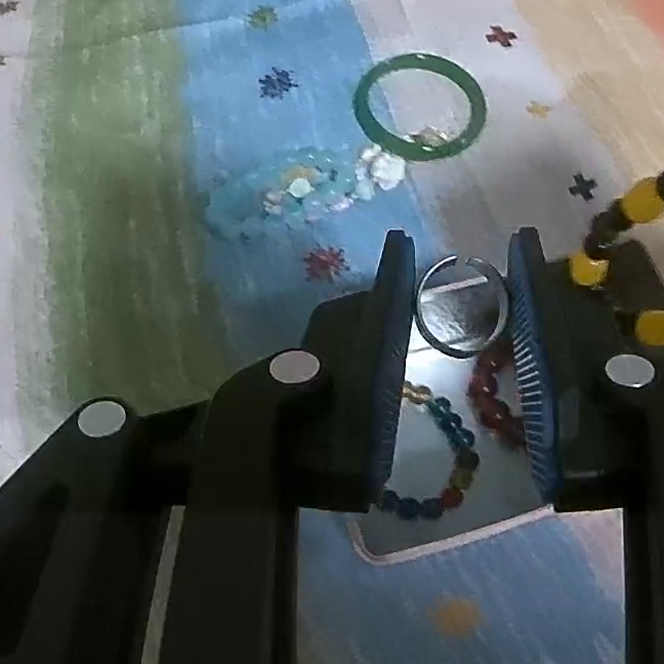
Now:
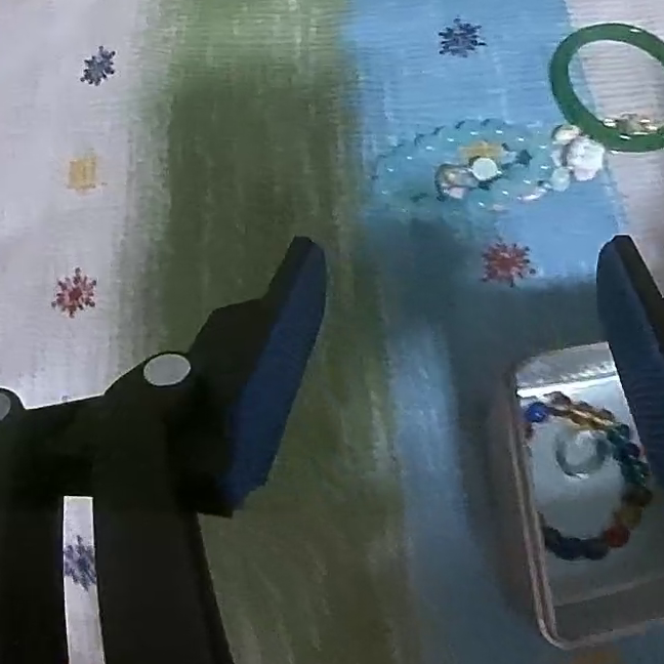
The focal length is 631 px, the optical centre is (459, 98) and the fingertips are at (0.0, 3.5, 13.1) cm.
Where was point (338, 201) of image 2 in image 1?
[181, 229]
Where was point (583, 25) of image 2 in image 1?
[383, 58]
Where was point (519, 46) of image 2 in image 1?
[327, 83]
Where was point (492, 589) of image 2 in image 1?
[343, 550]
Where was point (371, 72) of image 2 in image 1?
[204, 120]
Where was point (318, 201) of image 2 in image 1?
[165, 230]
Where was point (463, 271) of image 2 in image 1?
[288, 274]
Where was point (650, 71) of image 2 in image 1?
[445, 90]
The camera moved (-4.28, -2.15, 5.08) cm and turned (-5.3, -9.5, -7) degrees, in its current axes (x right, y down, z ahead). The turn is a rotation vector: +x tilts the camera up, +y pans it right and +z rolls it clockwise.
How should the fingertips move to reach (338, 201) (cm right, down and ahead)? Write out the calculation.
In image 1: (181, 229)
Lens distortion: too large to triangulate
Depth ≈ 26.1 cm
Right of the camera ≈ -5.2 cm
Down from the camera ≈ 4.4 cm
From the fingertips = (right, down, depth) - fingertips = (-5.2, 4.4, 26.1) - (0.0, 3.5, 13.1) = (-5.2, 0.9, 13.0) cm
Between the fingers? no
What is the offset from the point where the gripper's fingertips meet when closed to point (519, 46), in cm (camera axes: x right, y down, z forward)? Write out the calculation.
In image 1: (327, 83)
Lens distortion: small
With the camera's turn undone = (327, 83) rotated by (5.3, 9.5, 7) degrees = (439, 16)
Parallax in x = 439 - 519 = -80 px
Pixels from centre = 439 - 459 = -20 px
Depth = (focal length * move right - pixels from centre * move ahead) / parallax = (631 * (-4.28) - (-20) * 5.08) / (-80) = (-2700.68 - (-101.6)) / (-80) = -2599.08 / (-80) = 32.5 cm
Right of the camera = (x - centre x) * depth / focal length = (519 - 459) * 32.5 / 631 = 3.1 cm
Down from the camera = (y - centre y) * depth / focal length = (46 - 98) * 32.5 / 631 = -2.7 cm
From the fingertips = (right, down, depth) - fingertips = (3.1, -2.7, 32.5) - (0.0, 3.5, 13.1) = (3.1, -6.2, 19.4) cm
Between the fingers? no
